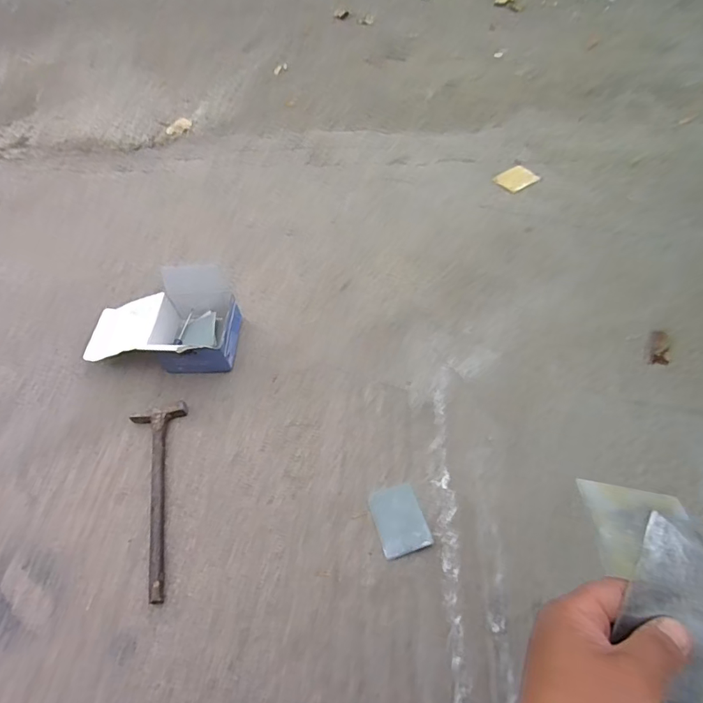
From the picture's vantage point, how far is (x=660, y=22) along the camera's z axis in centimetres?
161.5

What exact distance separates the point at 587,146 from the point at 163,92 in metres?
1.414

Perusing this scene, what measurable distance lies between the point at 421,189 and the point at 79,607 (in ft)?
3.514

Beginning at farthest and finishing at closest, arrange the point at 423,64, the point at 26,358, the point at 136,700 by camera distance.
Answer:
the point at 423,64 → the point at 26,358 → the point at 136,700

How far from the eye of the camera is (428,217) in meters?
1.075

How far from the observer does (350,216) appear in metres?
1.105

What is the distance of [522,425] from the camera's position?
2.541 feet

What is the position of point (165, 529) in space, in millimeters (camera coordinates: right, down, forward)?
(-286, 274, 706)

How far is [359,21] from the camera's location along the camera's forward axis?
1864 millimetres

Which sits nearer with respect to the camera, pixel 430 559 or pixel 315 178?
pixel 430 559

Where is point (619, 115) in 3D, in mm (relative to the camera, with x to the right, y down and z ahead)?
(795, -700, 1362)

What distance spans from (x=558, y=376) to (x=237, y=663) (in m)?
0.674

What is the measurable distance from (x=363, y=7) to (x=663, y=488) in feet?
7.062

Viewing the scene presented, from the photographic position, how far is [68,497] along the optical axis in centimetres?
74.7

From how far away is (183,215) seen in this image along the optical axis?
1.150m

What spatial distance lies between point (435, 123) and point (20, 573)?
1.473 metres

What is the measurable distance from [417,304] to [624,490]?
0.591 m

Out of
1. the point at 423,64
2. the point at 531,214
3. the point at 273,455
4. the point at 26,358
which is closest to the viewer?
the point at 273,455

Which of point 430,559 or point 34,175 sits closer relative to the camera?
point 430,559

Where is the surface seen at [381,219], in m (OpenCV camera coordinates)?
(0.072, -0.313, 1.085)

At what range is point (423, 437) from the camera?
77.5cm

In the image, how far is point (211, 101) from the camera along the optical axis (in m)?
1.576

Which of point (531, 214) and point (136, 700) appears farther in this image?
point (531, 214)
